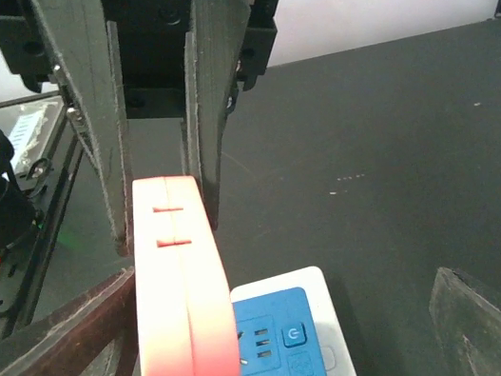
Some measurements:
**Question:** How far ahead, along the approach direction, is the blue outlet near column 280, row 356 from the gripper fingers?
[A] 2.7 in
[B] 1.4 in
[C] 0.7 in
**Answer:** A

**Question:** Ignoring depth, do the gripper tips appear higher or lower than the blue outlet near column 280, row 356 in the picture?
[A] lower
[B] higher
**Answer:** B

